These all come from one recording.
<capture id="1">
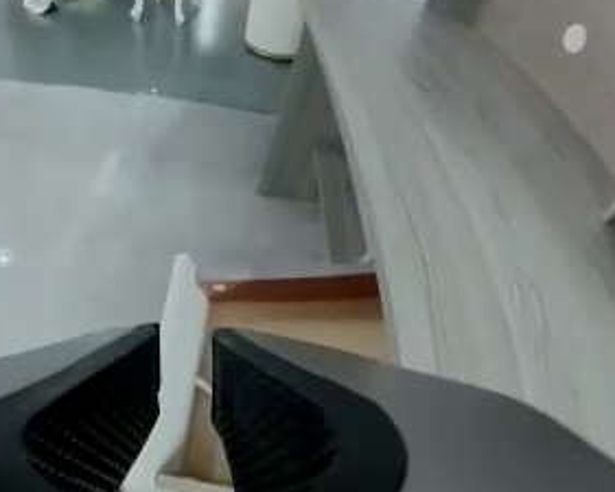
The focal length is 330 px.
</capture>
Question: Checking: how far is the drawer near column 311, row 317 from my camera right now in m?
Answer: 0.351 m or so.

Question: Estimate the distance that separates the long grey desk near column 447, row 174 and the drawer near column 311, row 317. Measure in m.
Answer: About 0.184 m apart.

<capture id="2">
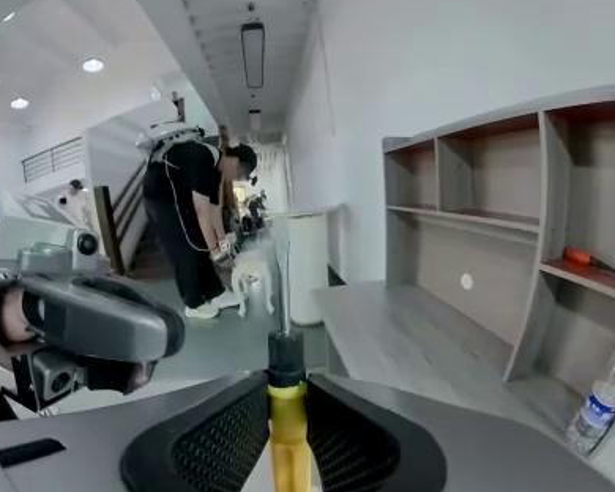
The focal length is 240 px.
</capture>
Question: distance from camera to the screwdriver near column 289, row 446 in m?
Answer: About 0.095 m from the camera.

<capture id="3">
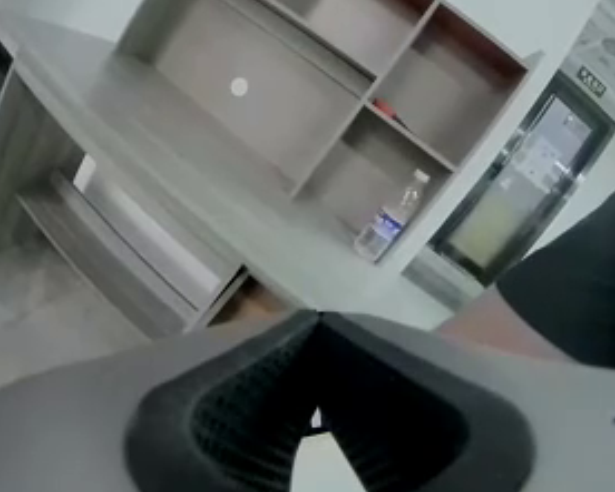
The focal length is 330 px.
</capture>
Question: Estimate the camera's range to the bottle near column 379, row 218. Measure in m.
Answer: 0.719 m, roughly.

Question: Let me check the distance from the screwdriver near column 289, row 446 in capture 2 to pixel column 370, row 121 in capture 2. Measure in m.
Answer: Just about 1.420 m.

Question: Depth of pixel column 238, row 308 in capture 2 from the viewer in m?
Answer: Roughly 1.834 m.

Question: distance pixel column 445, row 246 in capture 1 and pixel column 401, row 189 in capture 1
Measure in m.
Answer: I'd say 0.053 m.

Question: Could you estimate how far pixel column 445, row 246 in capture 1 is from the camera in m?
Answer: The depth is 0.242 m.

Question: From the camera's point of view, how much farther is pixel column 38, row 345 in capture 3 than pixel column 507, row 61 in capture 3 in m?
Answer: The gap is 0.234 m.

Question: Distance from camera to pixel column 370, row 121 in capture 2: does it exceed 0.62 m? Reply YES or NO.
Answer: YES.

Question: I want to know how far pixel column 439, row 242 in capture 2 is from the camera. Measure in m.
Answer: Around 0.801 m.

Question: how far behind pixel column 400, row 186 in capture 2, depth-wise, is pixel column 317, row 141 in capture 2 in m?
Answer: The gap is 1.341 m.

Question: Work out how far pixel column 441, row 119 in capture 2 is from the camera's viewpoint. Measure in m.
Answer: That's 0.712 m.

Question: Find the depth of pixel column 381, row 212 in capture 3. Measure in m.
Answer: 0.720 m or so.

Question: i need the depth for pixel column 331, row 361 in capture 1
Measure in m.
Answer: Around 0.099 m.

